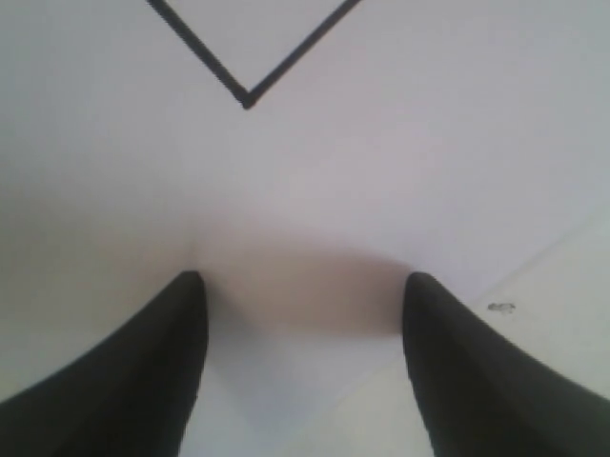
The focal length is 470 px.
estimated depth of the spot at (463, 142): 12.8 cm.
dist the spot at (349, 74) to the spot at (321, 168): 2.6 cm.
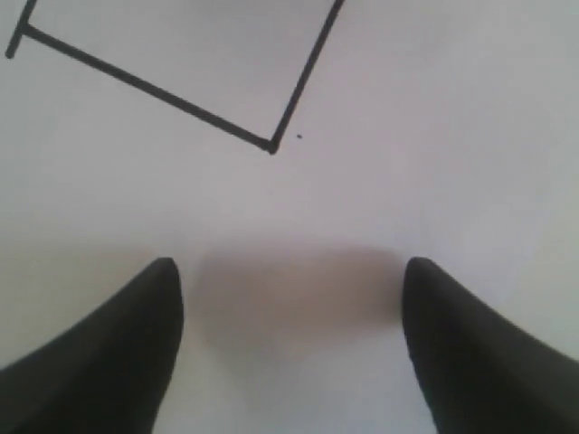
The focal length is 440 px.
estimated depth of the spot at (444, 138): 13.0 cm.
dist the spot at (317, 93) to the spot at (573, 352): 10.6 cm.
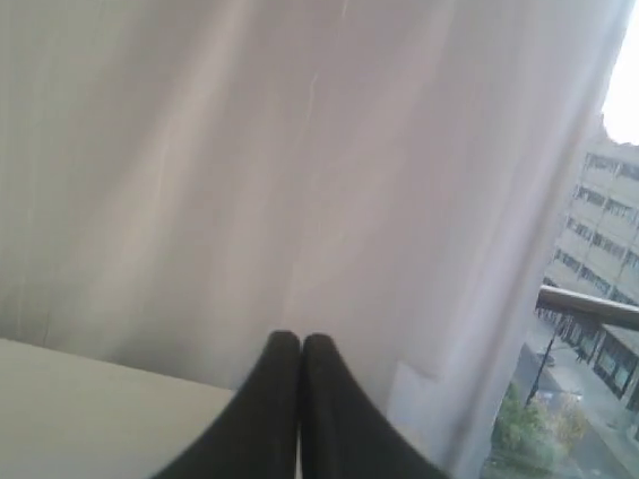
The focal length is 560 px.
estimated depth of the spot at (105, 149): 91.6 cm.
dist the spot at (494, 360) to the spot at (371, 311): 23.0 cm.
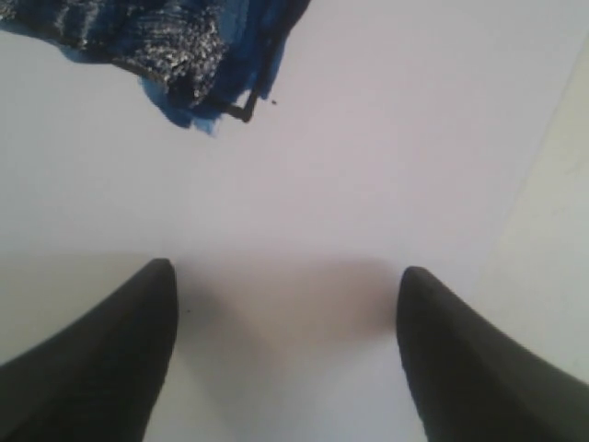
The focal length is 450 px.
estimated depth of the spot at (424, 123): 13.1 cm.
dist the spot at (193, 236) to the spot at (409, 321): 6.2 cm.
